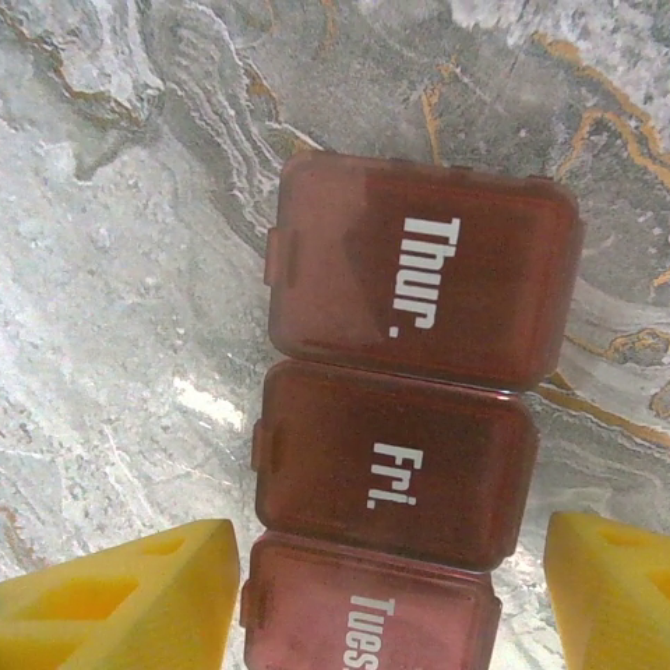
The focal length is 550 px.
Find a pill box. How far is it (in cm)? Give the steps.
Position in the image: (413, 468)
Endpoints: (255, 434), (527, 489)
Apparent size = √((527 − 255)² + (489 − 434)²) = 278 px
Actual size ≈ 4.1 cm
Depth = focal length × actual size / apparent size = 550 × 4.1 / 278 = 8.1 cm
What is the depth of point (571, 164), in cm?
8.7
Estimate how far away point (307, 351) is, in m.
0.077
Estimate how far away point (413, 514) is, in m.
0.080
